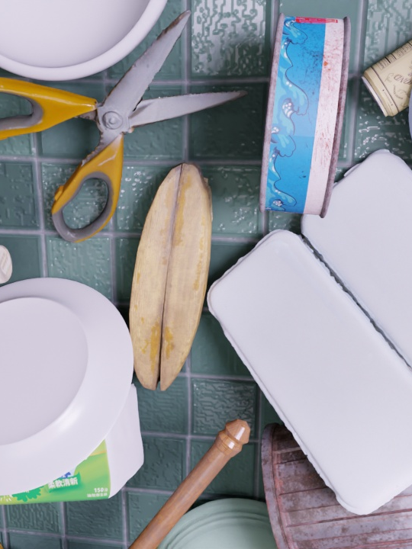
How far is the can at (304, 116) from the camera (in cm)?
46.7
